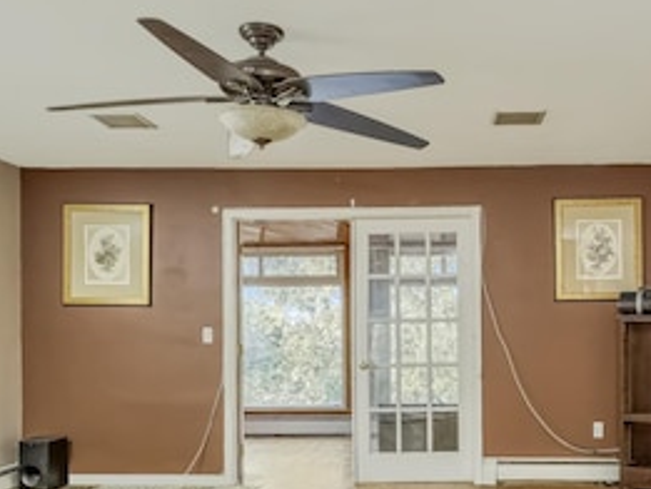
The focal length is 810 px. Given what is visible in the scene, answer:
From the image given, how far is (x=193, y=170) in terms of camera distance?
640 centimetres

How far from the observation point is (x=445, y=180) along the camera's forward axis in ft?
20.2

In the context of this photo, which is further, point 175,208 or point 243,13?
point 175,208

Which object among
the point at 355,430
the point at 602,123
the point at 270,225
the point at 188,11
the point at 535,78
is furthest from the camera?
the point at 270,225

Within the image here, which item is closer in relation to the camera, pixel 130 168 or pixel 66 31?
pixel 66 31

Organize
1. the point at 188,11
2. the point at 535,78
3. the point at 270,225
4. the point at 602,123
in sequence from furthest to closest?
the point at 270,225 → the point at 602,123 → the point at 535,78 → the point at 188,11

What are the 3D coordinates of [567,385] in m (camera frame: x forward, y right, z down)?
(5.83, 1.81, 1.05)

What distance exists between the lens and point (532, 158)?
5.81 m

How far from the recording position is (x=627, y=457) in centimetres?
542

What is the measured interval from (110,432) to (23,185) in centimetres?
200

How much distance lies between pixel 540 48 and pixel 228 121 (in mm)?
1408

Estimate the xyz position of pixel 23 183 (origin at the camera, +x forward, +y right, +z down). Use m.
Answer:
(6.52, -2.28, -0.43)

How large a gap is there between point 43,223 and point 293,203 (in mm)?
1924

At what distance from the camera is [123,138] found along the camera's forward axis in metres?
5.51

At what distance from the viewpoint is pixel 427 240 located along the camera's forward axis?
618 centimetres

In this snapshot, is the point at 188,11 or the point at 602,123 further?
the point at 602,123

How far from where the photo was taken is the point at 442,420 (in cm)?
601

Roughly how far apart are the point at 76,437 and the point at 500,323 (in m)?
3.37

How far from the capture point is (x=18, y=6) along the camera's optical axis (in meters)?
3.41

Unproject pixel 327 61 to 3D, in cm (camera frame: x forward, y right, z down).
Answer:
(388, 3, -82)

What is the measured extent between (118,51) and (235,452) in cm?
332

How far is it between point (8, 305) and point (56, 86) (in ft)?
8.08

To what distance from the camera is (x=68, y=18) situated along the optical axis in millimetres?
3517
